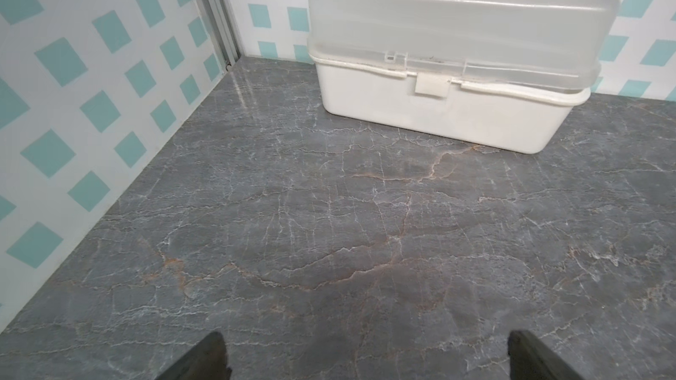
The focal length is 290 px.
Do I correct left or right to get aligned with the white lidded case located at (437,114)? I'd say right.
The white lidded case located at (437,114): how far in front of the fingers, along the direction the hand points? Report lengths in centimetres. That'd be 22.9 cm.
